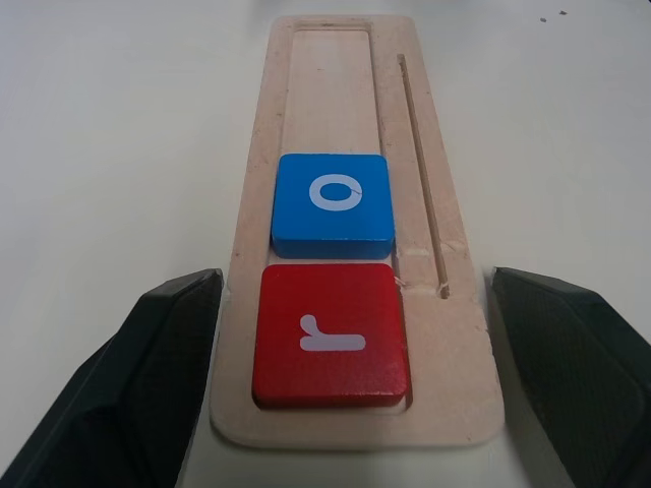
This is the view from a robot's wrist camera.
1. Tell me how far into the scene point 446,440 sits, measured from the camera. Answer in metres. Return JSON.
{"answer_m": 0.075}
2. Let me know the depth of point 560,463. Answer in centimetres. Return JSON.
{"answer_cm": 8.0}
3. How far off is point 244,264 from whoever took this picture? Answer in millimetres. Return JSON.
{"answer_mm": 98}
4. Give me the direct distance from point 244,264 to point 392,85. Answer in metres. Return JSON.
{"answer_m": 0.087}
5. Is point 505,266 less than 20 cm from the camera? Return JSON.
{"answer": true}
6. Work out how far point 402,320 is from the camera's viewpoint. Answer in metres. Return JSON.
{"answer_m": 0.089}
